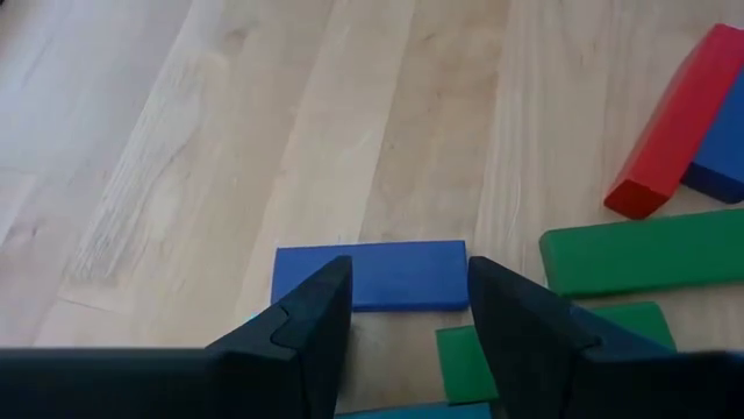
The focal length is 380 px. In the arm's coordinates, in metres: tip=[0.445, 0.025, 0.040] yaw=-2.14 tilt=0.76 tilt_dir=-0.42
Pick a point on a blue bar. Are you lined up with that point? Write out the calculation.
Blue bar: at (371, 276)
Going straight down, the gripper lands at: (415, 298)
Error right in the picture: about -0.016 m
Error up in the picture: about 0.008 m
Picture right, in the arm's axes = (cos(yaw), sin(yaw)) = (cos(-2.14), sin(-2.14)) = (-0.539, -0.842)
Picture up, in the arm's axes = (-sin(yaw), cos(yaw)) = (0.842, -0.539)
Move = error right * picture right + error up * picture up = -0.016 * (-0.539, -0.842) + 0.008 * (0.842, -0.539) = (0.015, 0.009) m
New position = tip + move = (0.445, 0.025) + (0.015, 0.009) = (0.460, 0.034) m
Length of the move = sqrt(0.015^2 + 0.009^2) = 0.017 m
Lined up (within 0.02 m)? 0.017 < 0.02, so yes
